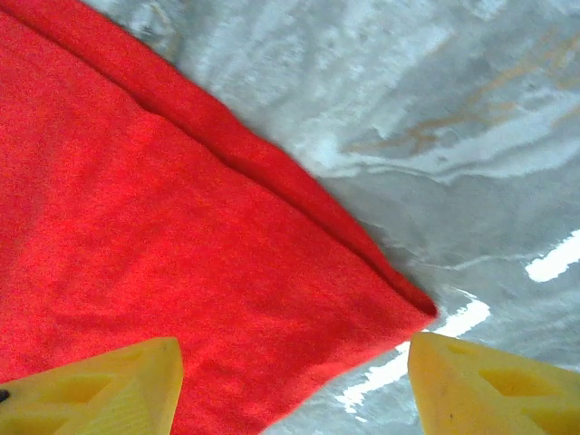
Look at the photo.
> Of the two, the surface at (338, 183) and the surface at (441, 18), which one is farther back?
the surface at (338, 183)
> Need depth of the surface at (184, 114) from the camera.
12.9 cm
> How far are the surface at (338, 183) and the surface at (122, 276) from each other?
11.1 cm
